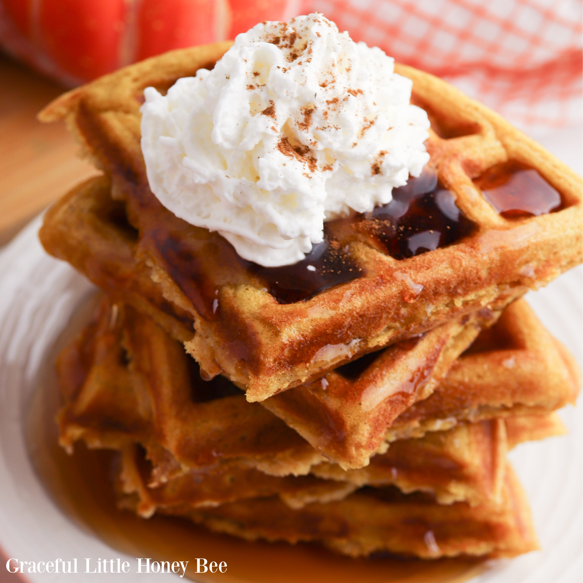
Measured across, the whipped cream dollop near (284, 137) comes to 0.065 meters.
The image puts the whipped cream dollop near (284, 137) at a depth of 0.238 meters.
